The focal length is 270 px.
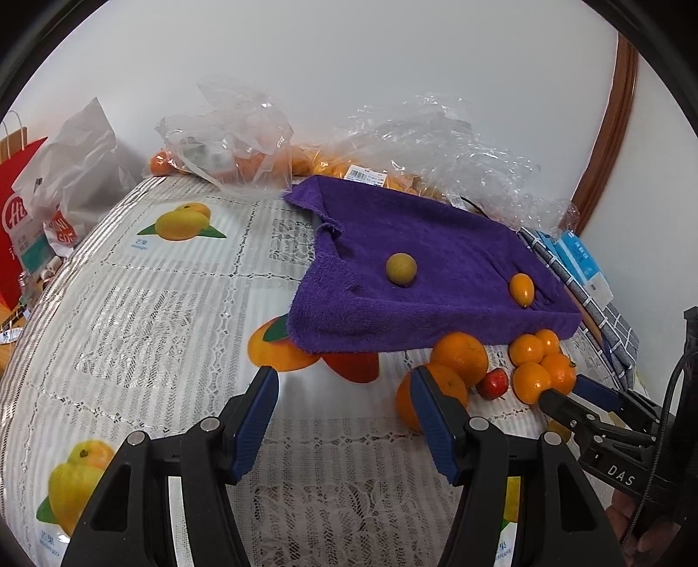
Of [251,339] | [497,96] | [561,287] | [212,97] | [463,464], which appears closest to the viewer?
[463,464]

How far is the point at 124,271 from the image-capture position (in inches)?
6.26

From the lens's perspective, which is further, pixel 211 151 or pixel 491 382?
pixel 211 151

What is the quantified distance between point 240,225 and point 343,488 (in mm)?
233

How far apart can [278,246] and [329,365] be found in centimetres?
12.3

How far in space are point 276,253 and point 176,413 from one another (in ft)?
0.496

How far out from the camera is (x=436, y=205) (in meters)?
0.336

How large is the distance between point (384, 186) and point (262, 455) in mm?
365

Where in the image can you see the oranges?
(458, 356)

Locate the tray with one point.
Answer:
(419, 323)

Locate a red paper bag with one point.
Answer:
(18, 209)

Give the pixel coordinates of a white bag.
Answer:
(83,174)

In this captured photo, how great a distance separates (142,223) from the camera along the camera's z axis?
0.200 meters

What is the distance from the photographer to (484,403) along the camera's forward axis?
164 millimetres

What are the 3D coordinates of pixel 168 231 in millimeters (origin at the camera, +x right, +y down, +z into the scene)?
(-164, -66, 202)

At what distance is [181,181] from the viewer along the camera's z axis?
27.3 centimetres

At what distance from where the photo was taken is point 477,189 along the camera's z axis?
429 millimetres

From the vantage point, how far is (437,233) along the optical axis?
0.335 metres

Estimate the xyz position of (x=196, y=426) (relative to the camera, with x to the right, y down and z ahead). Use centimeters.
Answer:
(-4.7, 4.0, 7.0)

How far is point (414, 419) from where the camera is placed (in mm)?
128

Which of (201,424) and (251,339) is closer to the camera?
(201,424)
